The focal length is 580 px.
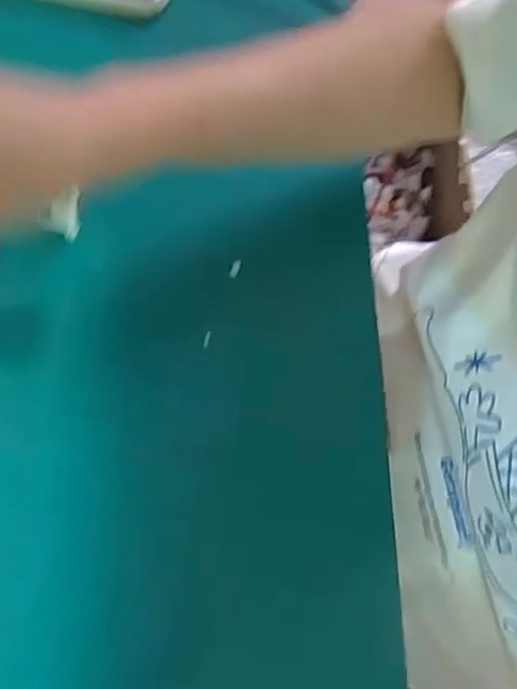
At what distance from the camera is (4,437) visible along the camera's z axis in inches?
14.45

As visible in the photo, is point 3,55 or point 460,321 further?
point 3,55

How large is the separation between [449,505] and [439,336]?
0.352 feet

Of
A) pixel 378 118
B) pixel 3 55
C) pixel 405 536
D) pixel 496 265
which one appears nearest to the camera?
pixel 496 265

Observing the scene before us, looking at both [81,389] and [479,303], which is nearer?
[479,303]

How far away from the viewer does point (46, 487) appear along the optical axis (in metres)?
0.383

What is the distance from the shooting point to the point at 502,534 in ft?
0.923

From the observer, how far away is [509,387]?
0.277 m

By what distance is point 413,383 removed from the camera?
0.363m

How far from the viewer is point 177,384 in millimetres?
402

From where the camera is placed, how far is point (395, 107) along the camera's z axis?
313 mm

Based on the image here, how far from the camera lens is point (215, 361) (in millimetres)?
406

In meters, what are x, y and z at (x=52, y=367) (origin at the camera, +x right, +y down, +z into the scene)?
(-0.131, 0.015, 0.363)

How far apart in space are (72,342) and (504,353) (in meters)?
0.249

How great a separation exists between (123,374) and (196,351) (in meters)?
0.052

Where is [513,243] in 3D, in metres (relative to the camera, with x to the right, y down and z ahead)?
(0.119, -0.047, 0.272)

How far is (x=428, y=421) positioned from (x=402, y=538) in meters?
0.074

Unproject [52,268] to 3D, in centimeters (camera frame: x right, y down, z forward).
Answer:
(-11.9, -4.3, 33.1)

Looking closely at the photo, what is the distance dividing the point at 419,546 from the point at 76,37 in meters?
0.432

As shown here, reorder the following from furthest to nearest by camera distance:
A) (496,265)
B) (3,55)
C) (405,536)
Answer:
(3,55), (405,536), (496,265)

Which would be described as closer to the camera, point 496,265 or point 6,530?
point 496,265

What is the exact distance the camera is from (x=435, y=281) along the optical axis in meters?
0.326

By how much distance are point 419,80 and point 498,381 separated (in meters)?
0.163
